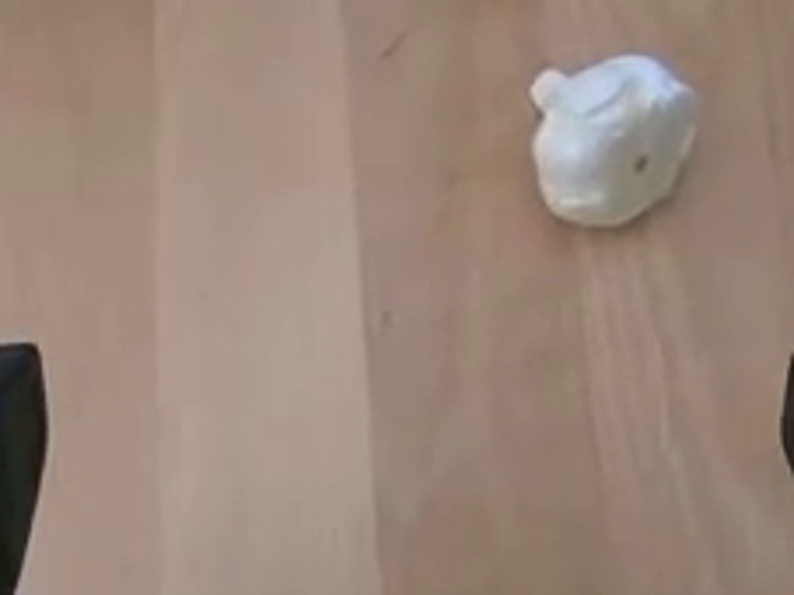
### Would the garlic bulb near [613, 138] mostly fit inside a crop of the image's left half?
no

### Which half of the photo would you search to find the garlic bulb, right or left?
right

